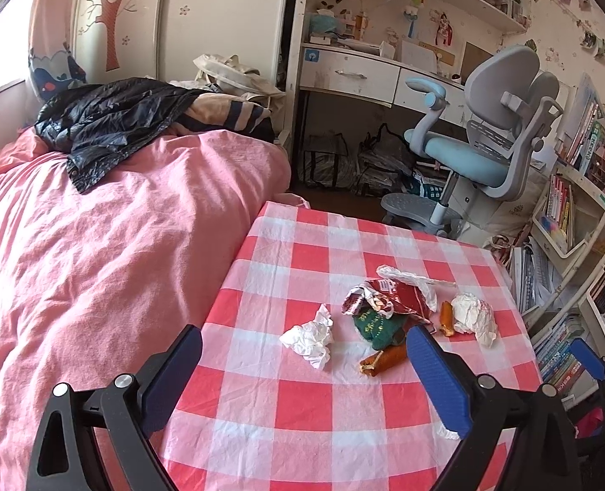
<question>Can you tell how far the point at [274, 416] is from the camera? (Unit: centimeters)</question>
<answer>20.7cm</answer>
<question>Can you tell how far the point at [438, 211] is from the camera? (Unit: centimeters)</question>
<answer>93.0cm</answer>
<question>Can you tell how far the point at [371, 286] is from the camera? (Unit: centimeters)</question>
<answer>32.2cm</answer>
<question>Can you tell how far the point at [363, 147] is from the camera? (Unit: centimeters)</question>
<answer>147.5cm</answer>
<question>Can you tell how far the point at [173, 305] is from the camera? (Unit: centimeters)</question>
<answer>26.5cm</answer>
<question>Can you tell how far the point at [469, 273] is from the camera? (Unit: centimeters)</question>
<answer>40.6cm</answer>
